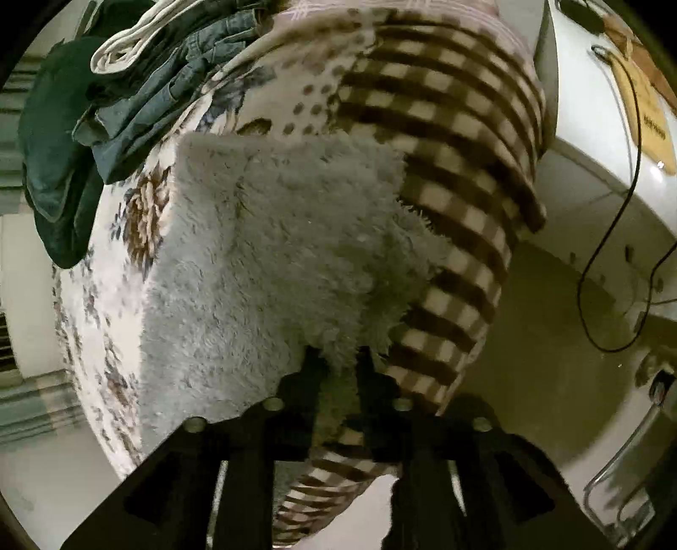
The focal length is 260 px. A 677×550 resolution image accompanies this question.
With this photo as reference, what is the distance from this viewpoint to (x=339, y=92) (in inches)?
6.52

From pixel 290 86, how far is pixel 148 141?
0.888 ft

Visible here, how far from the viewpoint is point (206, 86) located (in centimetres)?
23.1

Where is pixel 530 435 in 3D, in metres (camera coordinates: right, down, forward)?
(0.394, 0.304, 0.351)

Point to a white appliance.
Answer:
(593, 85)

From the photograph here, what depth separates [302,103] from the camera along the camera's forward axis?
183mm

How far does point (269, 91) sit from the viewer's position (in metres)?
0.20

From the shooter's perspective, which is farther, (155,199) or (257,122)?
(155,199)

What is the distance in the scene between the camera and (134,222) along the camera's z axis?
12.56 inches

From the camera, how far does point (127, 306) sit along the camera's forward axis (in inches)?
13.35

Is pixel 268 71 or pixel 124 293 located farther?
pixel 124 293

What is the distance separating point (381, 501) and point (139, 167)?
2.989ft

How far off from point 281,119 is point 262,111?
29mm

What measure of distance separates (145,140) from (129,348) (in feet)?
1.18

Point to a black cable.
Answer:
(607,237)

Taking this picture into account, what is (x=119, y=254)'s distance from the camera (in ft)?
1.14

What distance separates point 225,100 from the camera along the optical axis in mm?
219

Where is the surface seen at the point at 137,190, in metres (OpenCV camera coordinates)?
(-0.336, -0.161, 0.316)
